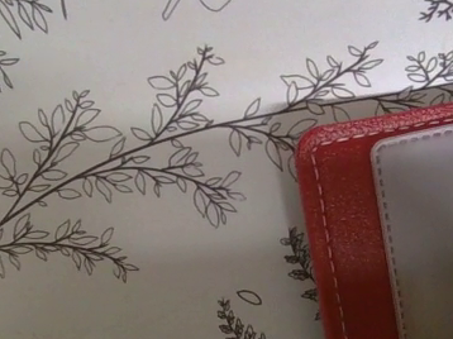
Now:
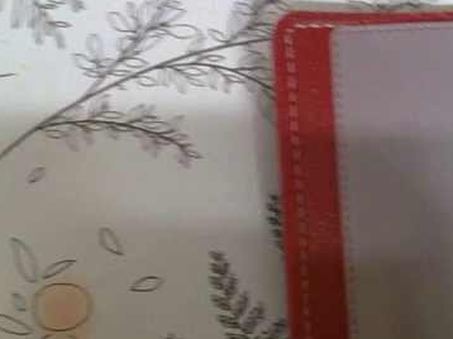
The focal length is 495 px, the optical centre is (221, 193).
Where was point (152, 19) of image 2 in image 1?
[67, 124]
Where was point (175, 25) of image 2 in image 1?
[92, 128]
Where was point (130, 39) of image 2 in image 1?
[46, 150]
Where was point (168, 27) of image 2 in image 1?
[86, 131]
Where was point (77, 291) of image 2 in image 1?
out of view
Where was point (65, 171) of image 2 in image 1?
out of view
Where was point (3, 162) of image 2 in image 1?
out of view
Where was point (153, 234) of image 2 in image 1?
out of view
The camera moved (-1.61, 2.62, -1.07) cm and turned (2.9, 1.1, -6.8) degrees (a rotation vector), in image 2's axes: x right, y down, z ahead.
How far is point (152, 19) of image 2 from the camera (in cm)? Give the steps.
Same point in image 1: (67, 124)
Lens distortion: small
With the camera's turn undone = (67, 124) rotated by (-2.9, -1.1, 6.8) degrees = (65, 131)
Parallax in y = 131 - 19 = 112 px
Pixels from centre = 131 - 193 = -62 px
Depth = (focal length * move down - pixels from centre * move ahead) / parallax = (495 * 2.62 - (-62) * (-1.07)) / 112 = (1296.9 - 66.34) / 112 = 1230.56 / 112 = 11.0 cm
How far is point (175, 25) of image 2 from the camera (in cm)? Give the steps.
Same point in image 1: (92, 128)
Lens distortion: small
With the camera's turn undone = (92, 128) rotated by (-2.9, -1.1, 6.8) degrees = (90, 138)
Parallax in y = 138 - 25 = 113 px
Pixels from centre = 138 - 193 = -55 px
Depth = (focal length * move down - pixels from centre * move ahead) / parallax = (495 * 2.62 - (-55) * (-1.07)) / 113 = (1296.9 - 58.85) / 113 = 1238.05 / 113 = 11.0 cm
